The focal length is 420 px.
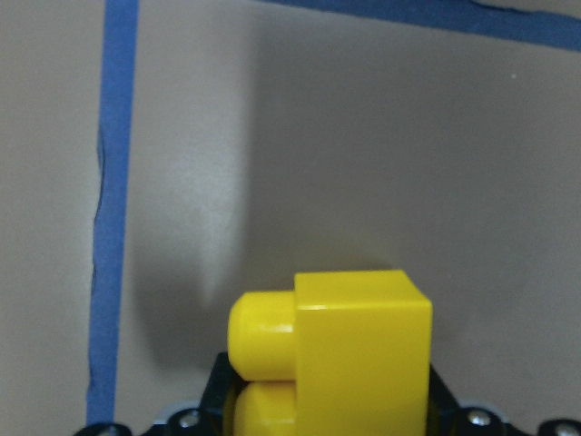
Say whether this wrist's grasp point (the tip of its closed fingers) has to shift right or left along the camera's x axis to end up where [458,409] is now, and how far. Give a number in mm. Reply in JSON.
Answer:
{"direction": "right", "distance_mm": 33}

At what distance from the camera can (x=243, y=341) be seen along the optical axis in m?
0.127

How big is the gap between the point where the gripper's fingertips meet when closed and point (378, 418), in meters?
0.038

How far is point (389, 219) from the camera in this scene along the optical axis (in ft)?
0.477

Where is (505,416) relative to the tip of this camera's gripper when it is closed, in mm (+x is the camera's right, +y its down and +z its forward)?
(70, 19, 2)

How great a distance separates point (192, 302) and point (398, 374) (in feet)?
0.238

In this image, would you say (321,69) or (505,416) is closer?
(321,69)

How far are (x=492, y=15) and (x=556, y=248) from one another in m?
0.083

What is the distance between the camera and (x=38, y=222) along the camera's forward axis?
0.459 ft

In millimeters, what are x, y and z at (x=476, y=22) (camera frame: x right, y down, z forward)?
(58, -63, 134)

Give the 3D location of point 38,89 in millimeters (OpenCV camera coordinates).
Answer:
(-80, -41, 132)

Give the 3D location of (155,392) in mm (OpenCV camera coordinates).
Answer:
(-50, 63, 154)

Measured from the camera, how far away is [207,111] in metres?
0.136

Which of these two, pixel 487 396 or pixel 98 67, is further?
pixel 487 396

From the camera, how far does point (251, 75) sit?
134mm

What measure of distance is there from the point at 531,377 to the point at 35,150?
19.3 centimetres

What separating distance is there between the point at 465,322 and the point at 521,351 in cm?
2.5

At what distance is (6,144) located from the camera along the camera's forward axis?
5.30 inches

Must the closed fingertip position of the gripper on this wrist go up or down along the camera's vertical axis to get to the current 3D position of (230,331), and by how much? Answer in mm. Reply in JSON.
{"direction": "up", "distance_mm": 22}

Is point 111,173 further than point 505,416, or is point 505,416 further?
point 505,416

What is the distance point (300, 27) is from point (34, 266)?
0.118 metres

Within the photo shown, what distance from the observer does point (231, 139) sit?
138mm

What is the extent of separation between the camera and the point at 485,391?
0.160 meters

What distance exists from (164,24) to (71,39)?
0.096ft

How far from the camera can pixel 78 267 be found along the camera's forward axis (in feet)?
0.472
